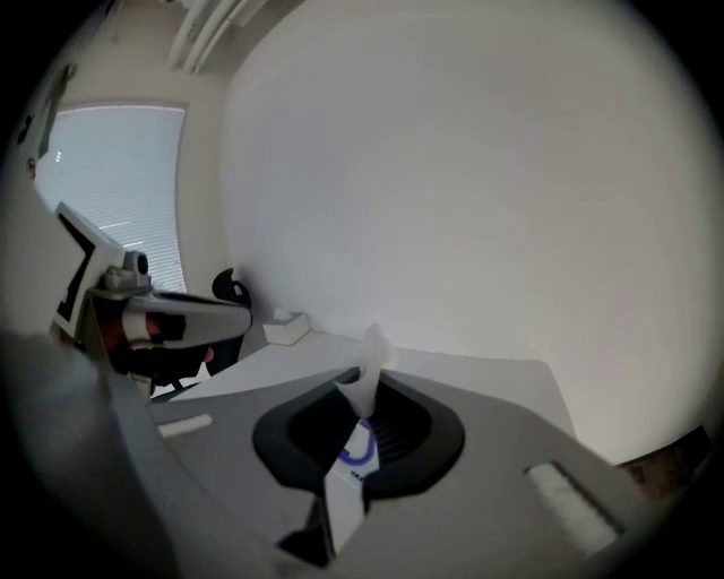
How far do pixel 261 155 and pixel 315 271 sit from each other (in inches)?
21.92

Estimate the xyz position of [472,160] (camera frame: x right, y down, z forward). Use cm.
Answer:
(20.4, -24.0, 24.7)

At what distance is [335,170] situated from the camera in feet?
1.305

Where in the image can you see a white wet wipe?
(372, 356)

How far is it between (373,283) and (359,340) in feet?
0.644

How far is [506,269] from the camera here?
27.0cm

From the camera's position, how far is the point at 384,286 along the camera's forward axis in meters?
0.418

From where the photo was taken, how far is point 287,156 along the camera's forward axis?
46.7cm

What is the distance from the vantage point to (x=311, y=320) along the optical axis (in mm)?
596

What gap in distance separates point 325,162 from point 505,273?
1.679 feet

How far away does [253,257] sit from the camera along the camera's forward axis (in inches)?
27.78

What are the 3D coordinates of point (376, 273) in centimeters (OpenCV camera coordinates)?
(2.9, -3.3, 42.0)

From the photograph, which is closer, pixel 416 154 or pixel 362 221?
pixel 416 154

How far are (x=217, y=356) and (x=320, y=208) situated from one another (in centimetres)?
78.7

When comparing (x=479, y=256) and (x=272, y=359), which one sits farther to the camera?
(x=272, y=359)

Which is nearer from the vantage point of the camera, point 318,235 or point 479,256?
point 479,256

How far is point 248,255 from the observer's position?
732 millimetres

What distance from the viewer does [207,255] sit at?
86.1cm
